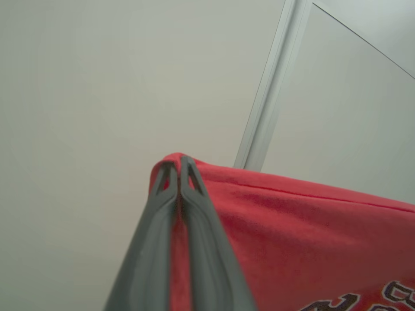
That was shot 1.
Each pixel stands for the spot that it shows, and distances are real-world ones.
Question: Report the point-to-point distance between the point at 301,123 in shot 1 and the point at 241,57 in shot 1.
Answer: 22.2 cm

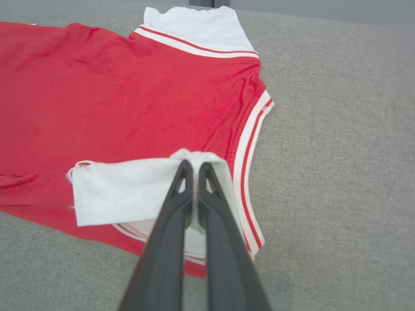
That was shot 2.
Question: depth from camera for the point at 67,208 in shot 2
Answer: 19.3 cm

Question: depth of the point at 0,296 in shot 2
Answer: 18.2 cm

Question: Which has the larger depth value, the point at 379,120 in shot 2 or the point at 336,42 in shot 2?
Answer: the point at 336,42 in shot 2

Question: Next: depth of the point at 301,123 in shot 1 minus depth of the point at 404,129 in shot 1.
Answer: -13.5 cm

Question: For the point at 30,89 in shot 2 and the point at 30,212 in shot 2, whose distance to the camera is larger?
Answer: the point at 30,89 in shot 2

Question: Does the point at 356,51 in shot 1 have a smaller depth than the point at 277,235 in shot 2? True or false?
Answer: false

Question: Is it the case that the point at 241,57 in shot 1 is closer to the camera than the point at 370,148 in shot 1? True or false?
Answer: true

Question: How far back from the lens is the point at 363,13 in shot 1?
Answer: 54.8 cm

